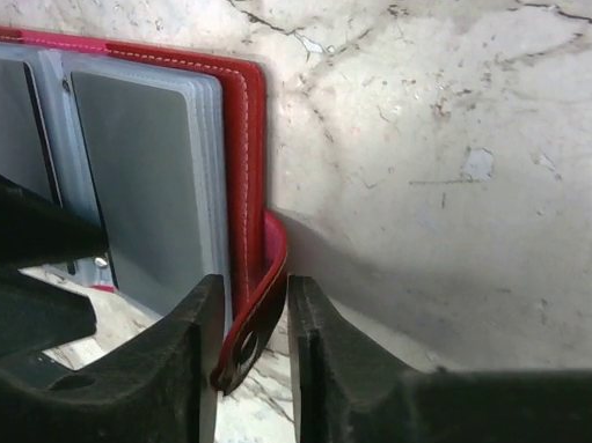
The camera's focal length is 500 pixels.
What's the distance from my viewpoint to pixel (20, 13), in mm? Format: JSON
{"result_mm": 173}
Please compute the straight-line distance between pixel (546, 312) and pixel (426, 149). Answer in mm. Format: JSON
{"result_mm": 49}
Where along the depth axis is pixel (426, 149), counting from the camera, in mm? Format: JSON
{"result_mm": 120}
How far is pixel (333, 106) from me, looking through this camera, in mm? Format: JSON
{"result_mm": 127}
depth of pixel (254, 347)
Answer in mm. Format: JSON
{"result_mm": 143}
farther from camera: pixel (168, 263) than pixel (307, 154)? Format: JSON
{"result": true}
